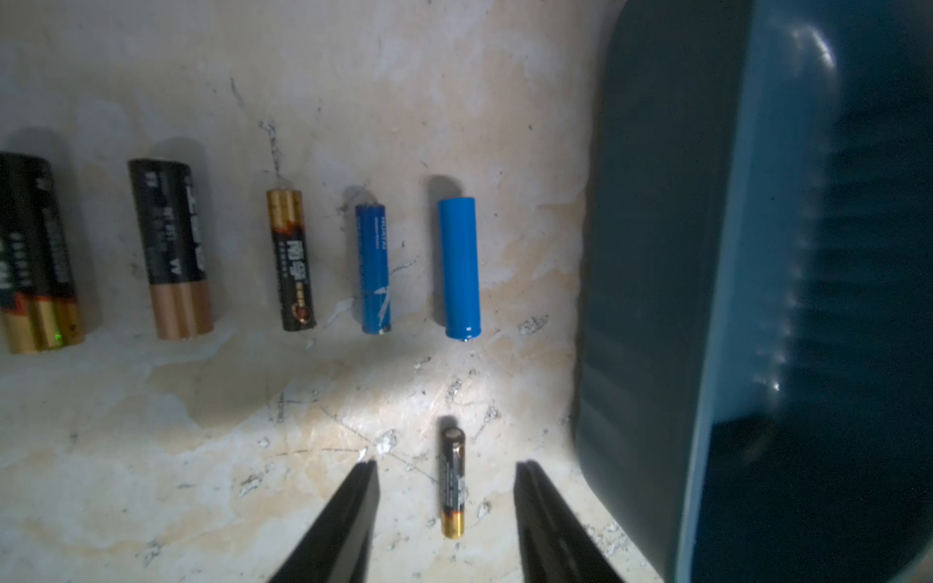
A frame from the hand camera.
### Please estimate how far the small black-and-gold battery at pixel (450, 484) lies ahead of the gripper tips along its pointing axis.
Looks like 24 millimeters.

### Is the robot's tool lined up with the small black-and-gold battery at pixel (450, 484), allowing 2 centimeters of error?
No.

